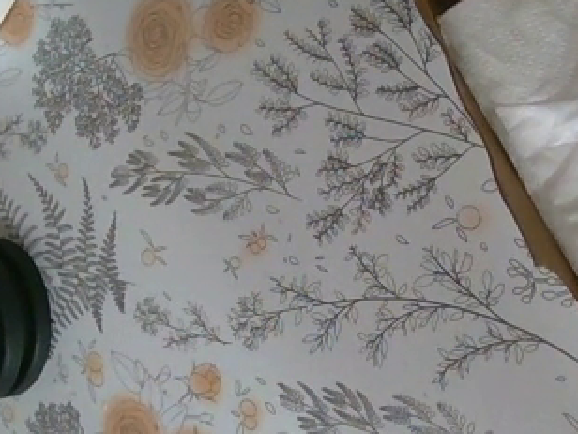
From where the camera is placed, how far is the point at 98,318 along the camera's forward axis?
374 mm

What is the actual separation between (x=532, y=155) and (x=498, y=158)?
0.011m

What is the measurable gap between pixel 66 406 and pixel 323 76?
8.81 inches

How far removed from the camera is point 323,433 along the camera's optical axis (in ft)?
0.984

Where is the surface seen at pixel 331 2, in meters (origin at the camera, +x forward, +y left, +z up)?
(0.298, -0.017, 0.086)

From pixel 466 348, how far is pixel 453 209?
0.051 meters

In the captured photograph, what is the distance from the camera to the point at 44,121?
1.295 feet

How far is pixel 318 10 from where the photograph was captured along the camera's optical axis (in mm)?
301

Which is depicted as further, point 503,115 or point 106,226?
point 106,226

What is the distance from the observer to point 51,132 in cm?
39.2

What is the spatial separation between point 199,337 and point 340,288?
79 millimetres

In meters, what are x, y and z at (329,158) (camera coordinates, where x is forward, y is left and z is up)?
(0.298, -0.016, 0.023)

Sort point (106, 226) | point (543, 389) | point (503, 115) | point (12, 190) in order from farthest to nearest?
point (12, 190), point (106, 226), point (543, 389), point (503, 115)

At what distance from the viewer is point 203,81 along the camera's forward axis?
334 millimetres

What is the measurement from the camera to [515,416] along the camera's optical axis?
0.839ft

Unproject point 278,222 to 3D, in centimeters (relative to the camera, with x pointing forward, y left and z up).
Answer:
(31.2, 0.4, -0.3)

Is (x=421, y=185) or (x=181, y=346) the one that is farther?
(x=181, y=346)

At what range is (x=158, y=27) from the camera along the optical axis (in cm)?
35.0

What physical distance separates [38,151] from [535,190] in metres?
0.279

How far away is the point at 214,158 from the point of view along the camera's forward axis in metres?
0.331

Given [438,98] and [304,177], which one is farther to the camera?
[304,177]

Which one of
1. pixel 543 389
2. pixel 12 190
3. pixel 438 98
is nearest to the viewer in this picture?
pixel 543 389

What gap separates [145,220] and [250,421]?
0.108 meters
